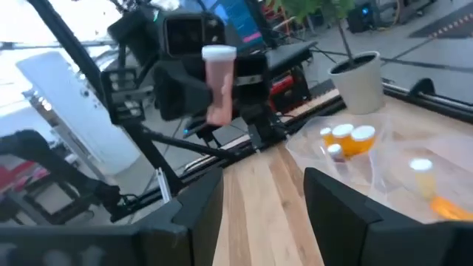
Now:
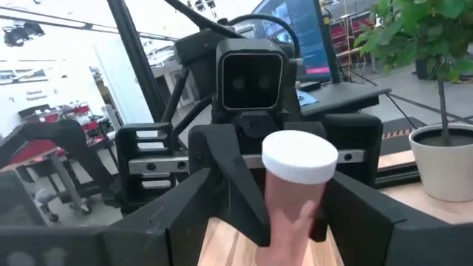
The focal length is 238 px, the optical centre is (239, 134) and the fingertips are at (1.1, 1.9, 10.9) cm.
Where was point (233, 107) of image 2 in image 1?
[176, 54]
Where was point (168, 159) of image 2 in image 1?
[139, 90]
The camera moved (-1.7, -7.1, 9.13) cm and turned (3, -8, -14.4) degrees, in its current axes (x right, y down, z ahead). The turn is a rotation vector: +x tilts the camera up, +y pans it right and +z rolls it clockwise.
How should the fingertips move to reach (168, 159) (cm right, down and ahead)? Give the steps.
Same point in image 1: (139, 90)
Lens distortion: small
With the camera's turn undone = (139, 90) rotated by (-3, 8, 14.4) degrees = (188, 86)
Shift in y = 86 - 159 = -73 px
Pixels from centre = 86 - 134 = -48 px
Depth = (focal length × move down - pixels from centre × move ahead) / shift = (238 × (-7.1) - (-48) × 9.13) / (-73) = (-1689.8 - (-438.24)) / (-73) = -1251.56 / (-73) = 17.1 cm
Right of the camera = (x - centre x) × depth / focal length = (168 - 239) × 17.1 / 238 = -5.1 cm
Down from the camera = (y - centre y) × depth / focal length = (159 - 134) × 17.1 / 238 = 1.8 cm
Offset = (right, down, depth) - fingertips = (-5.1, 1.8, 17.1) - (1.1, 1.9, 10.9) = (-6.2, -0.1, 6.2) cm
Is that point where the fingertips would close? no
